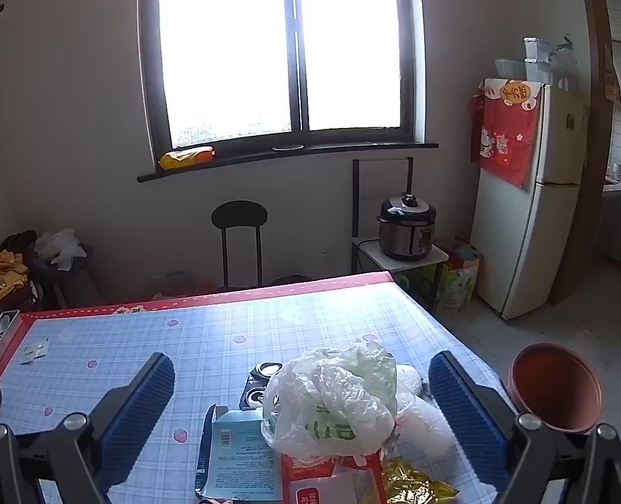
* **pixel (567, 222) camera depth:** 1.441 meters.
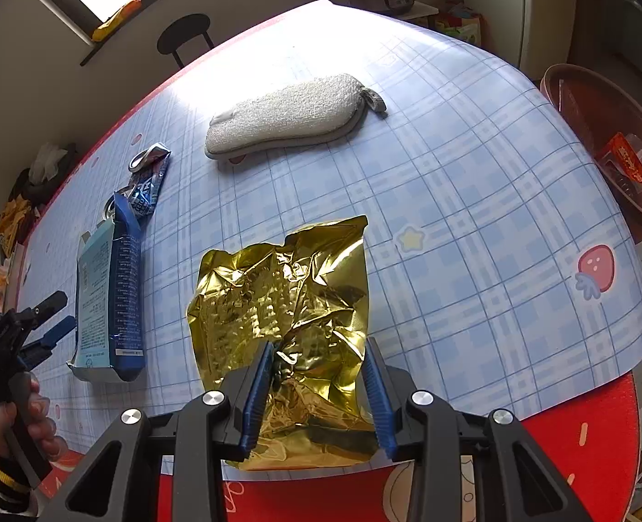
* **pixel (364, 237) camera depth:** 0.176 meters.
